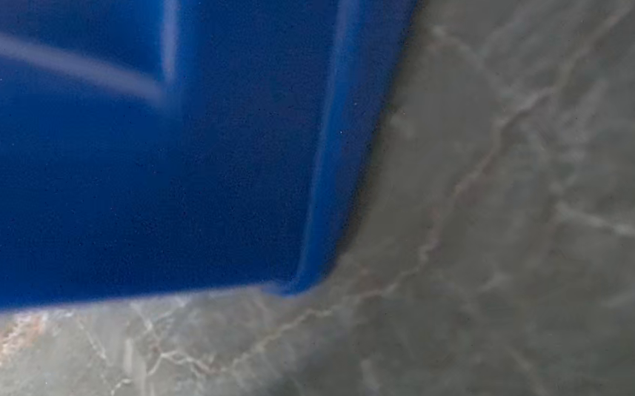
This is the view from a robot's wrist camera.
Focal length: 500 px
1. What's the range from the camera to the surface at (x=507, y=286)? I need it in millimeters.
73 millimeters.
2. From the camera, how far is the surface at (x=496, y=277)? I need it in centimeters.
7.4 centimeters.
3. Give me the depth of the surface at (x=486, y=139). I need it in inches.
I'd estimate 2.9 inches.
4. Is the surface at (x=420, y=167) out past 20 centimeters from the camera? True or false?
False.
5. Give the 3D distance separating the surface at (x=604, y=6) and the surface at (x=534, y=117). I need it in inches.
Somewhere around 0.5 inches.
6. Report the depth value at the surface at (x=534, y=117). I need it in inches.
Close to 2.8 inches.
